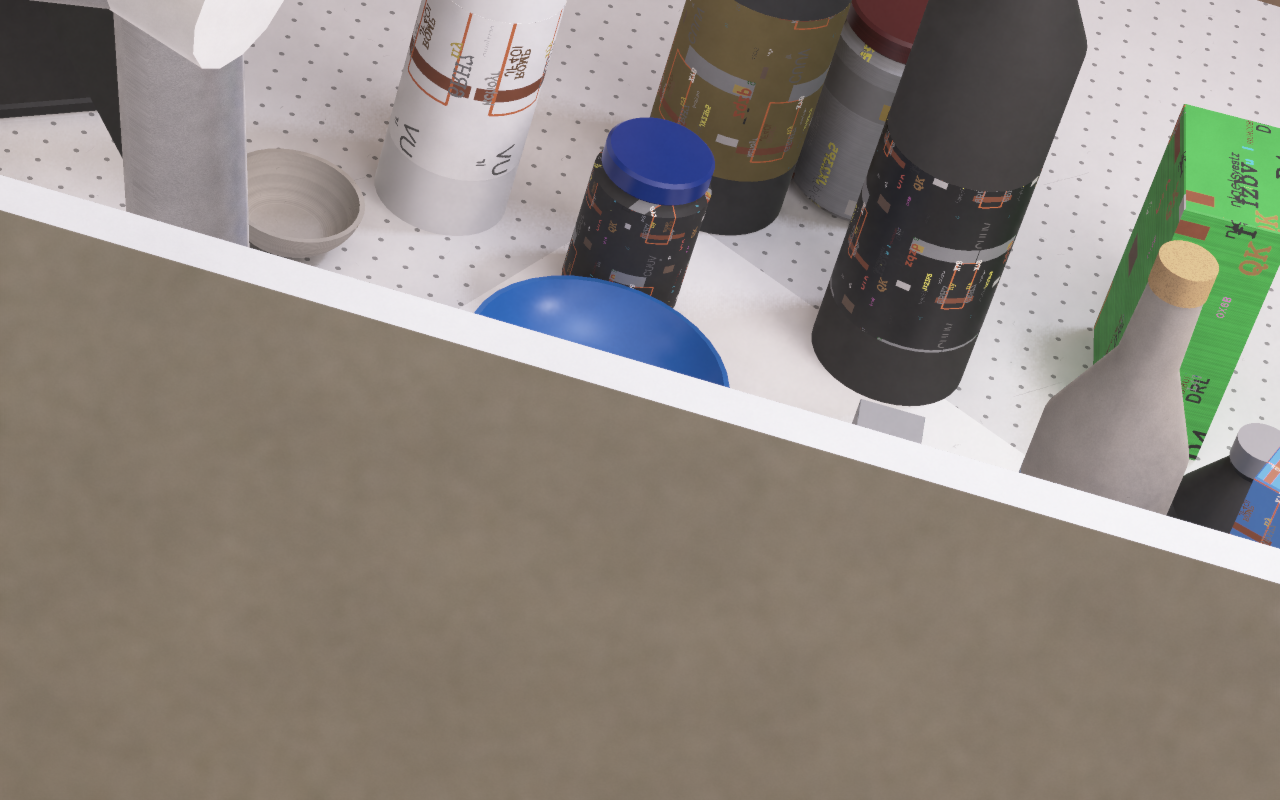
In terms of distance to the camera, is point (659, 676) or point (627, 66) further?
point (627, 66)

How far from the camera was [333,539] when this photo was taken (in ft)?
5.944

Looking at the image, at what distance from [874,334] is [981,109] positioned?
16.5cm

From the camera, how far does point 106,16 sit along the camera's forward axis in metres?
2.432

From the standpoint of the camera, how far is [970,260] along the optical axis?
99.16 inches

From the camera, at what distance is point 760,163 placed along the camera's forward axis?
262.9 centimetres

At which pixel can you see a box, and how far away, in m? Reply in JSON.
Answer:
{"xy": [1221, 215], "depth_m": 2.504}

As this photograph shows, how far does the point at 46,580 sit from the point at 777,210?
0.904 m

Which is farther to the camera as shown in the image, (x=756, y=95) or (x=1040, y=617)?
(x=756, y=95)

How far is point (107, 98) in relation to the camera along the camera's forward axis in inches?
96.20

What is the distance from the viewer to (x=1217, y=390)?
257.7 centimetres

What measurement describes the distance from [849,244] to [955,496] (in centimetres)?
81.2

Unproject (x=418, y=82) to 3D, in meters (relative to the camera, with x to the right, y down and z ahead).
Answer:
(-0.121, -0.173, 2.549)

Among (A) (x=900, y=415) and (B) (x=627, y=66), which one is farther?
(B) (x=627, y=66)

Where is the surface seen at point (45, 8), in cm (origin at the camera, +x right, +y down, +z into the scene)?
(-31.9, -21.0, 251.0)

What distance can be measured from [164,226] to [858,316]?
0.859 meters

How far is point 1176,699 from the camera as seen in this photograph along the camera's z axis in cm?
179.8

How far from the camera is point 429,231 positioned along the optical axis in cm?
259.7
